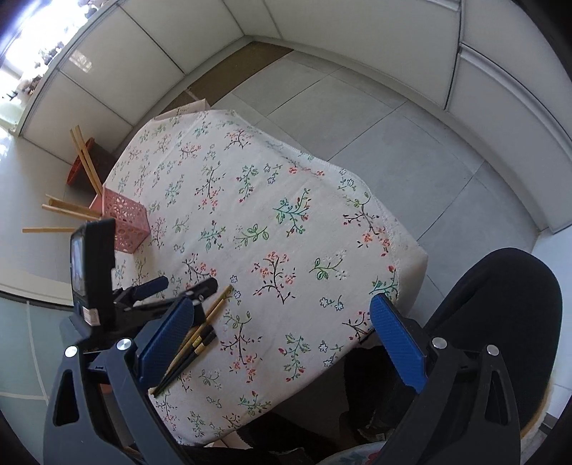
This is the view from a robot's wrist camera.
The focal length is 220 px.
1. From where this photo was taken, how far away is point <226, 328>? Roughly is fine.
234 mm
2. Measure point <291, 109> to point <148, 159>, straight line. Roughly is fine.
462 mm
3. Of point <356, 214> and point <291, 109>, which sits deeper in the scene?
point <291, 109>
4. Which one is more in the foreground, point <287, 280> or point <148, 159>?
point <287, 280>
5. From this vantage point, how far off is point <332, 301>? Roughly is fine.
204 mm
6. I need to know: is point <344, 332> over 130 mm from the camera?
yes
